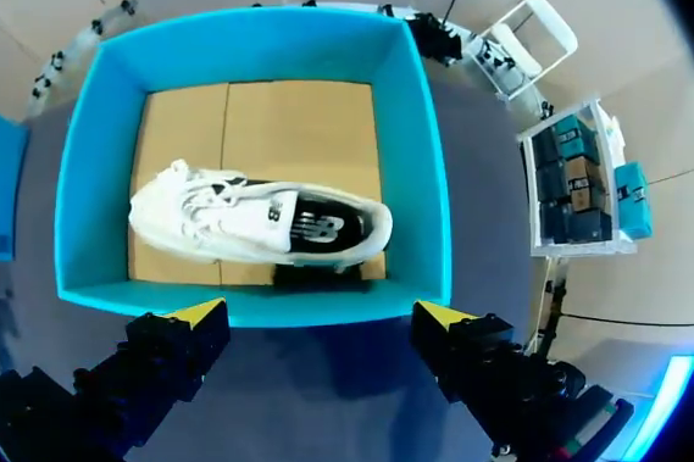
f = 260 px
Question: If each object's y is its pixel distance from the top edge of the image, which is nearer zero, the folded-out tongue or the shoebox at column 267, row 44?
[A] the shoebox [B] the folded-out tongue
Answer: A

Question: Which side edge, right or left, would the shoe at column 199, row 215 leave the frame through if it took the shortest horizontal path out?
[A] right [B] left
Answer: B

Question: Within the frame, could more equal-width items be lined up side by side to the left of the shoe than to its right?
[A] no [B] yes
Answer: A

